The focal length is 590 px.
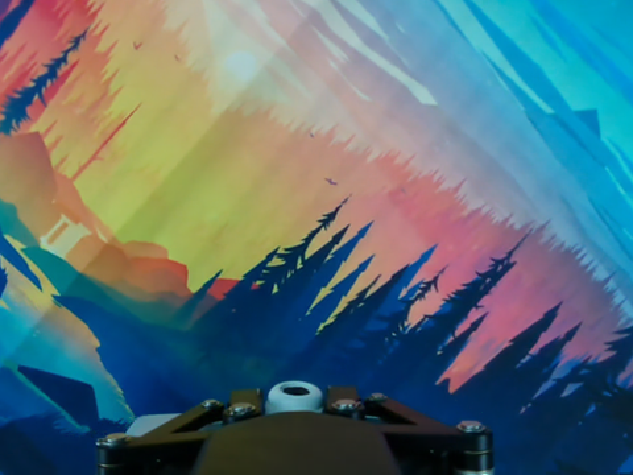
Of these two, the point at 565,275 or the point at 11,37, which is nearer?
the point at 11,37

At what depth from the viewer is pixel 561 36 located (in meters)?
0.410

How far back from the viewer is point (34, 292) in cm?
41.4

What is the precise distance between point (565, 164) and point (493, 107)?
64 millimetres

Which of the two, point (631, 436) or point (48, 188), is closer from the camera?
point (48, 188)

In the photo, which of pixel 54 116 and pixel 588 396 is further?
pixel 588 396

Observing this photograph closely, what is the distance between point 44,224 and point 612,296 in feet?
1.323

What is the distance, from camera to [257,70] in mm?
403

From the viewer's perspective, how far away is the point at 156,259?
416 millimetres

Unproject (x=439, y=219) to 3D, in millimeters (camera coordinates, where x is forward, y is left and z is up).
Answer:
(421, -87, 12)

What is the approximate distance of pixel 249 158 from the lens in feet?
1.346

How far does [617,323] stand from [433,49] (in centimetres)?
23.5

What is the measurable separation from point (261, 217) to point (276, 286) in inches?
2.01

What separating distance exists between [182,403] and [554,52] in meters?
0.357

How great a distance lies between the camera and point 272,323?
1.397 feet

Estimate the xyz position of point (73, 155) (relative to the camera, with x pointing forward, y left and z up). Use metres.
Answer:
(0.405, 0.166, 0.056)

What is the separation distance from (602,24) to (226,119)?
26.1 cm

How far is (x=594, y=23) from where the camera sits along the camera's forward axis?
1.344ft

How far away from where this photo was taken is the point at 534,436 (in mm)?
442

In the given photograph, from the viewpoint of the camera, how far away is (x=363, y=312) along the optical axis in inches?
16.82

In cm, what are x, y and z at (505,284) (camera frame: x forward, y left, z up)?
(42.8, -13.4, -3.3)
